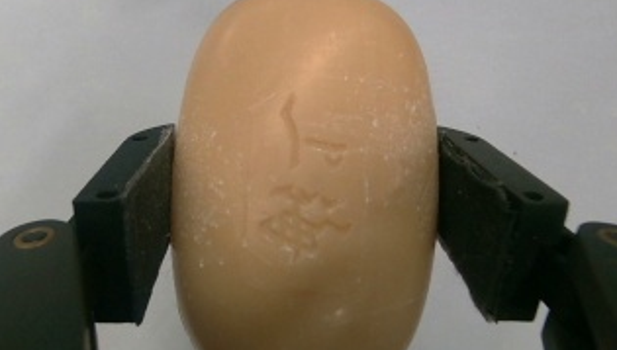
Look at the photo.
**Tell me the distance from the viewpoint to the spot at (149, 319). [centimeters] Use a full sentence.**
The spot at (149, 319) is at a depth of 17.1 cm.

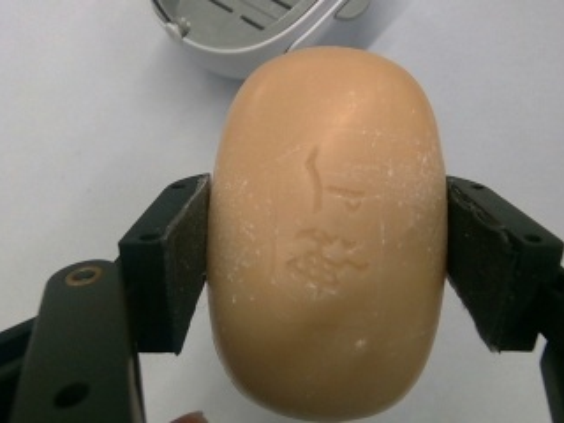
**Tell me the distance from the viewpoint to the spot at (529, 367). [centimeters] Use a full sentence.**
The spot at (529, 367) is at a depth of 18.3 cm.

